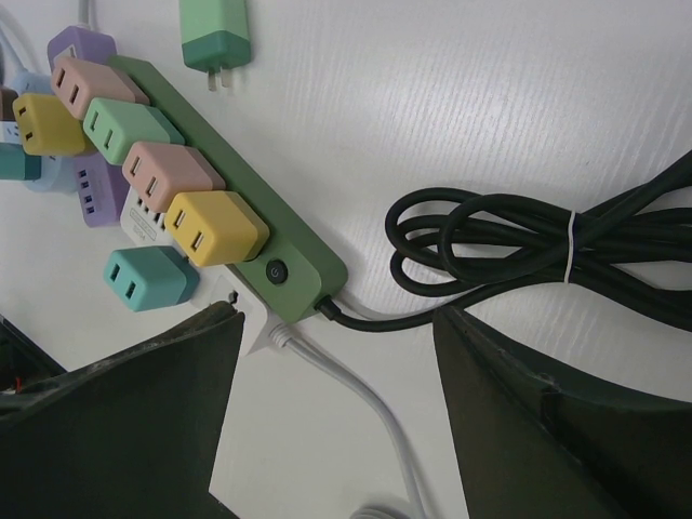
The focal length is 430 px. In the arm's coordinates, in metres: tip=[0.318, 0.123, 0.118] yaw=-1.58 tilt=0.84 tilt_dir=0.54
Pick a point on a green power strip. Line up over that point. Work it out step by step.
Green power strip: at (318, 275)
Going straight down, the gripper lands at: (418, 268)
Offset right in the picture ≈ -0.061 m
Offset up in the picture ≈ -0.011 m
Picture right, in the arm's axes = (cos(yaw), sin(yaw)) = (cos(-1.58), sin(-1.58)) = (-0.009, -1.000)
Picture up, in the arm's axes = (-sin(yaw), cos(yaw)) = (1.000, -0.009)
Move = offset right × picture right + offset up × picture up = -0.061 × (-0.009, -1.000) + (-0.011) × (1.000, -0.009) = (-0.010, 0.061) m
New position = tip + move = (0.318, 0.123) + (-0.010, 0.061) = (0.308, 0.184) m
Distance to move = √((-0.010)² + 0.061²) = 0.062 m
Lined up before the move (within 0.02 m)? 0.062 ≥ 0.02, so no
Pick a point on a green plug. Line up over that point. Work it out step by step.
Green plug: at (214, 31)
Going straight down, the gripper lands at: (418, 268)
Offset right in the picture ≈ -0.139 m
Offset up in the picture ≈ 0.136 m
Picture right, in the arm's axes = (cos(yaw), sin(yaw)) = (cos(-1.58), sin(-1.58)) = (-0.009, -1.000)
Picture up, in the arm's axes = (-sin(yaw), cos(yaw)) = (1.000, -0.009)
Move = offset right × picture right + offset up × picture up = -0.139 × (-0.009, -1.000) + 0.136 × (1.000, -0.009) = (0.137, 0.138) m
New position = tip + move = (0.318, 0.123) + (0.137, 0.138) = (0.455, 0.261) m
Distance to move = √(0.137² + 0.138²) = 0.194 m
Lined up before the move (within 0.02 m)? 0.194 ≥ 0.02, so no
